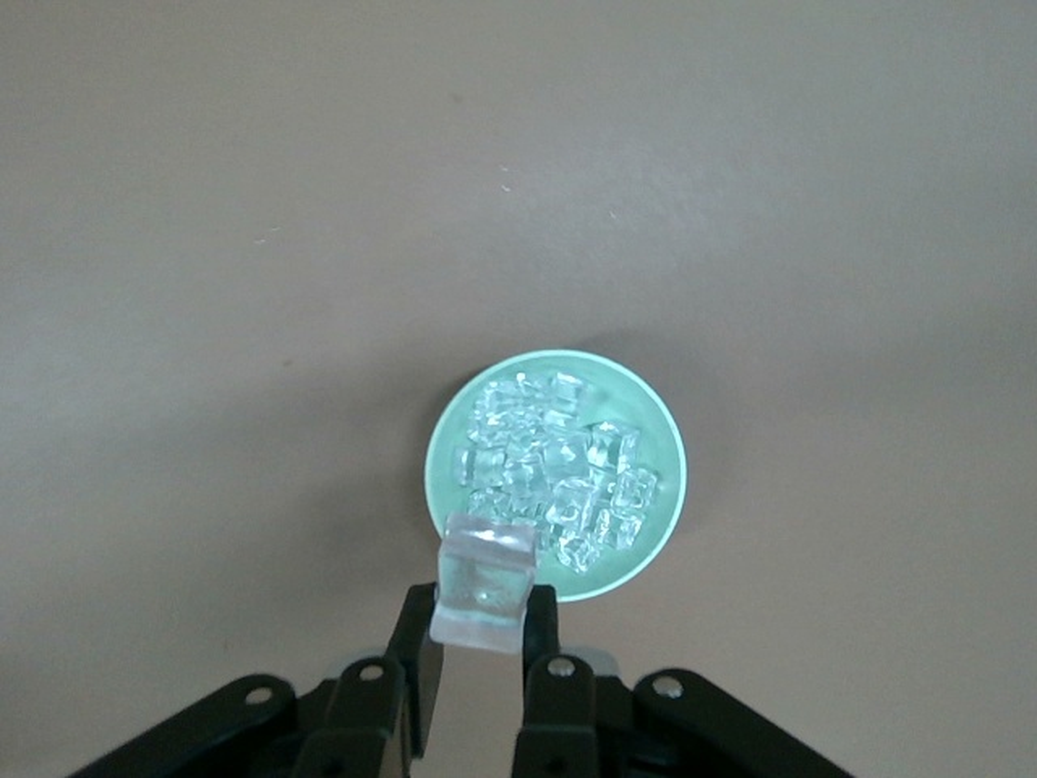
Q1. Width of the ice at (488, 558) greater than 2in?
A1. No

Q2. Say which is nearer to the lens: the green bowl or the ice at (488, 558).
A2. The ice

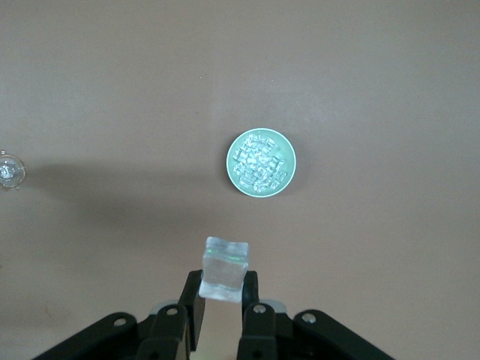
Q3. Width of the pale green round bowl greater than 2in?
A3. Yes

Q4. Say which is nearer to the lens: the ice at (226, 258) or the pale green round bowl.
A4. The ice

